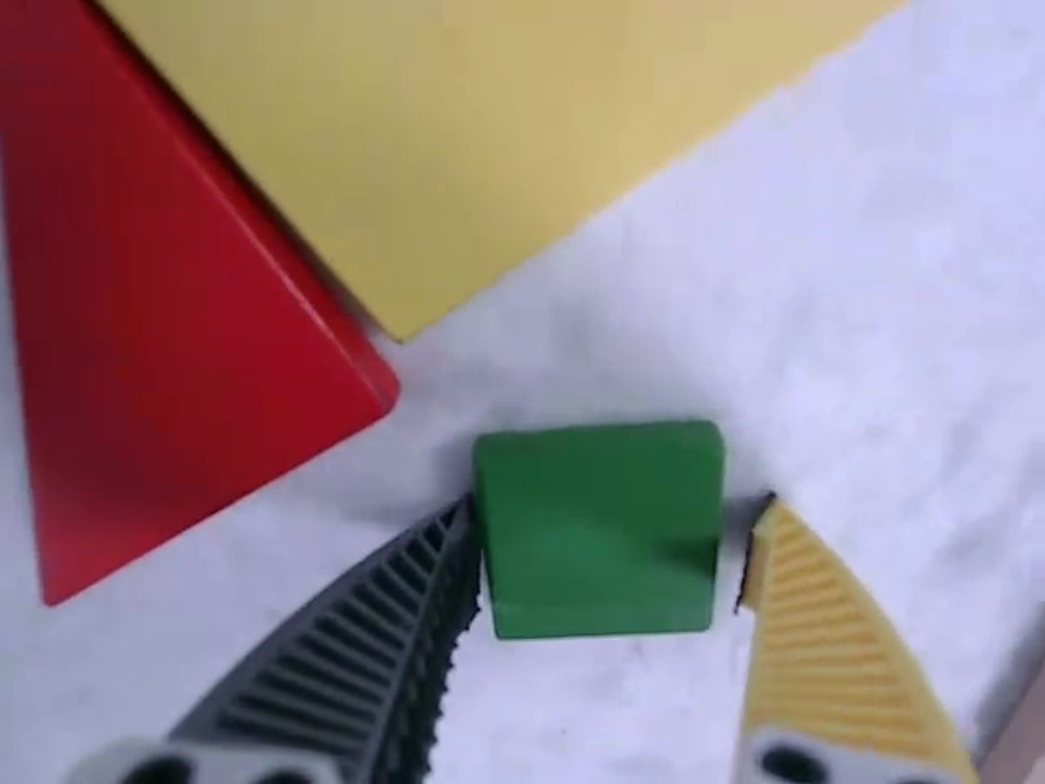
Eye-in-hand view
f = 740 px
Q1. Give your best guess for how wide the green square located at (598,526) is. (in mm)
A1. Around 36mm

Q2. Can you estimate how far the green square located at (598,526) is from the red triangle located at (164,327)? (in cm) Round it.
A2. Around 7cm

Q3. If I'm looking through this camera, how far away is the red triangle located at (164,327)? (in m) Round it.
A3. Around 0.09m

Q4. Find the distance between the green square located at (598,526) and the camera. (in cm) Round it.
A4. Around 11cm

